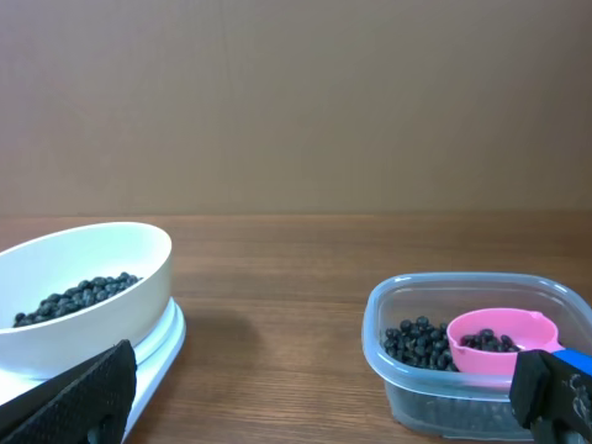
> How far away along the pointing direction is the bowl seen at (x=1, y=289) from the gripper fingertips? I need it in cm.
21.7
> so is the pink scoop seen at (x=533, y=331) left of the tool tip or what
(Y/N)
N
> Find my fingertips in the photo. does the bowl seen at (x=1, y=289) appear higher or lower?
higher
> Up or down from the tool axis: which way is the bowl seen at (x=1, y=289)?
down
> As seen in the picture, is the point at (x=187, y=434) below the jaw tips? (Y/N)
Y
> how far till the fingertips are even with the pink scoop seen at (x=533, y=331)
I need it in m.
0.172
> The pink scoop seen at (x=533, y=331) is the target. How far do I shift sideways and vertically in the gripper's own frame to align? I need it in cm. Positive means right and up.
15.5, -13.2
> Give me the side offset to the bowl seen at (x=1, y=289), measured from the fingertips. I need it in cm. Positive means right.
-28.9
